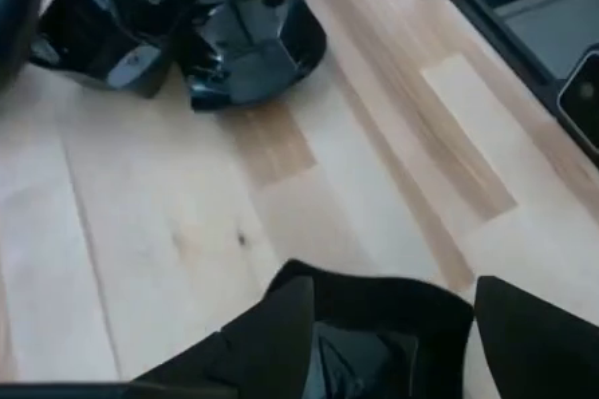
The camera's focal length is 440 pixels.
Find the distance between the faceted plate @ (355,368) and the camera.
Around 20.3 centimetres.
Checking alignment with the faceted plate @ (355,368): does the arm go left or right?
I'm going with left.
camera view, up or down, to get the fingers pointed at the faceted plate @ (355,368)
Go down.
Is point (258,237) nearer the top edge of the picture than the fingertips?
Yes.
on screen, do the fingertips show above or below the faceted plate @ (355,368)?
In the image, the fingertips are above the faceted plate @ (355,368).
